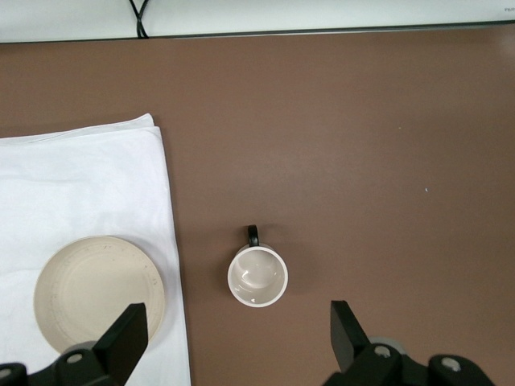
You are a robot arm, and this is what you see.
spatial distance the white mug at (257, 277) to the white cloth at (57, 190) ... 0.397 m.
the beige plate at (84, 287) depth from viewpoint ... 0.556 m.
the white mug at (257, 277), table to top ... 0.081 m.
